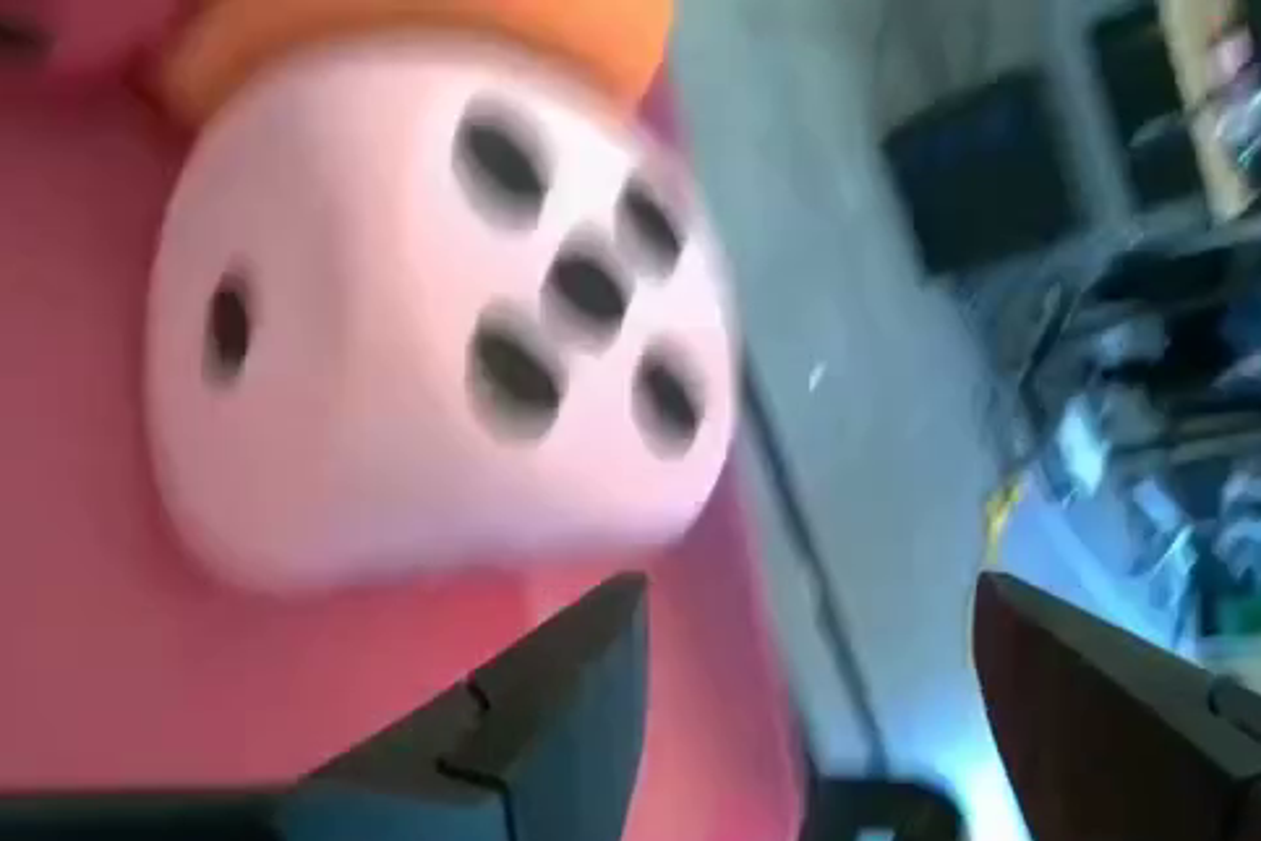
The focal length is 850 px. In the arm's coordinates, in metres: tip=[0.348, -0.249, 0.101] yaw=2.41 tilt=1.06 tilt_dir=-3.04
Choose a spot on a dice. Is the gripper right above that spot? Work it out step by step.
Dice: at (442, 353)
Spot straight below the gripper: (374, 672)
Offset right in the picture ~ -0.029 m, ignoring height (the point only appears right of the landing spot because of the viewpoint)
Offset up in the picture ~ 0.041 m
Picture right, in the arm's axes = (cos(yaw), sin(yaw)) = (cos(2.41), sin(2.41)) = (-0.744, 0.668)
Picture up, in the arm's axes = (-sin(yaw), cos(yaw)) = (-0.668, -0.744)
Move = offset right * picture right + offset up * picture up = -0.029 * (-0.744, 0.668) + 0.041 * (-0.668, -0.744) = (-0.006, -0.050) m
New position = tip + move = (0.348, -0.249) + (-0.006, -0.050) = (0.342, -0.299) m
Length of the move = sqrt((-0.006)**2 + (-0.050)**2) = 0.050 m
Lined up (within 0.02 m)? 0.050 >= 0.02, so no
